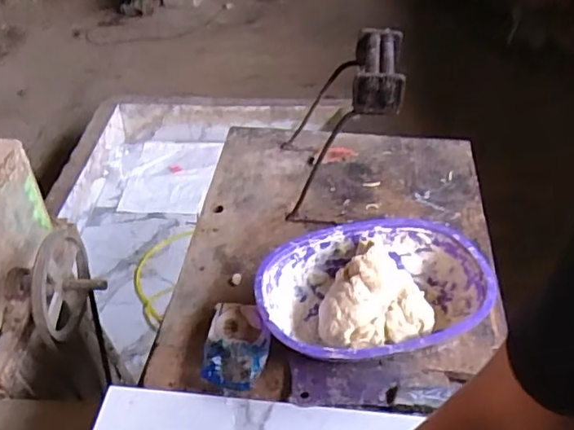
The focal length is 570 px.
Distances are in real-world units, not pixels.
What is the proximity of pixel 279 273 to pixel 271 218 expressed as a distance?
7.23 inches

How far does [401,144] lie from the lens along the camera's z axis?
43.43 inches

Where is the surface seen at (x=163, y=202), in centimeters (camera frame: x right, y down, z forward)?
(-51.3, -5.3, 235.5)

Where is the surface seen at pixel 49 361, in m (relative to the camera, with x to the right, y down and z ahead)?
(-0.441, 0.273, 1.048)

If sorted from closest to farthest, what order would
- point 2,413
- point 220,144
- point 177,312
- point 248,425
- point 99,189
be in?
point 248,425 → point 177,312 → point 2,413 → point 99,189 → point 220,144

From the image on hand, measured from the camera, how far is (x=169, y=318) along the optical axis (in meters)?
0.80

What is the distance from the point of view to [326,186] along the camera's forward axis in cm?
103.5

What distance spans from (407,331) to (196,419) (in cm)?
27.7

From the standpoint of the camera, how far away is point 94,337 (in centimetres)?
125.7

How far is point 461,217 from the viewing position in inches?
37.24

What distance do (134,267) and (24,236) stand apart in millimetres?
1003

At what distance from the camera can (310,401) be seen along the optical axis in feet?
2.27

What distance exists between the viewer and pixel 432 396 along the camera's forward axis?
0.68m

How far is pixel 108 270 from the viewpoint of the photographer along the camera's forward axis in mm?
2032

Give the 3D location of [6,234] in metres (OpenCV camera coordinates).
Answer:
(-0.506, 0.036, 1.017)

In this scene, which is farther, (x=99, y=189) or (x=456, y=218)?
(x=99, y=189)

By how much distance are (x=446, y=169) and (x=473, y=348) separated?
390 millimetres

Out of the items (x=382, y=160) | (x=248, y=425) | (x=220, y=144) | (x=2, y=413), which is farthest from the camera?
(x=220, y=144)

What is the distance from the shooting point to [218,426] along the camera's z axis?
2.200ft

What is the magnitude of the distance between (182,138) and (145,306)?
3.021 ft

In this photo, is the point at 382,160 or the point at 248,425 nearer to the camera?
the point at 248,425

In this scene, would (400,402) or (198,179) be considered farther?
(198,179)

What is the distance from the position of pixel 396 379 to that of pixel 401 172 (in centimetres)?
43.7
